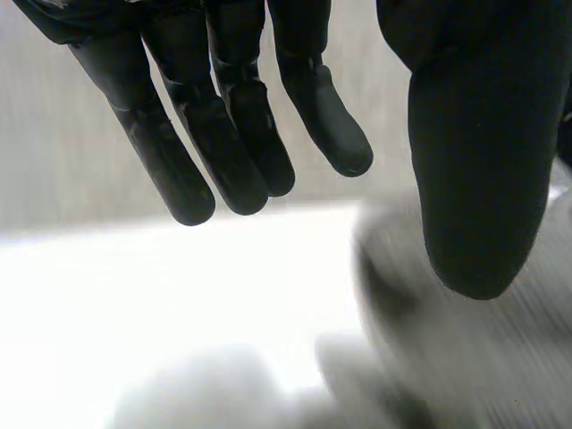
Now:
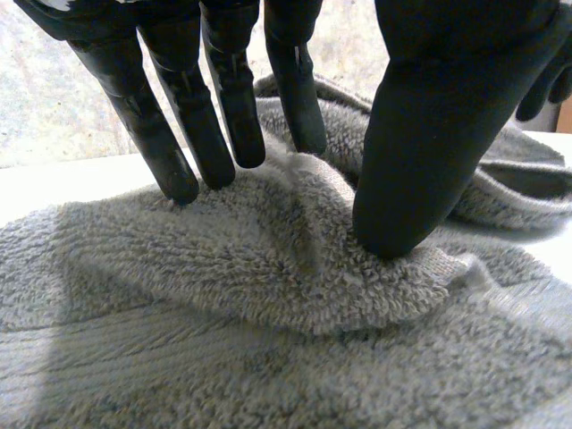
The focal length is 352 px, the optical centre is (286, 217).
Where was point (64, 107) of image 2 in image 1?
hidden
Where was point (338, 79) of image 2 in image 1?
hidden
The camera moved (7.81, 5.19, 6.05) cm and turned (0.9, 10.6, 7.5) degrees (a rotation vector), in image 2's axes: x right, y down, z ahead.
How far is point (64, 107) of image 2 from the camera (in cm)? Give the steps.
Same point in image 1: hidden, so can't triangulate
Depth by eye ≈ 52.7 cm
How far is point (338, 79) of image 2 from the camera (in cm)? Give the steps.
Same point in image 1: hidden, so can't triangulate
Depth by eye ≈ 71.4 cm
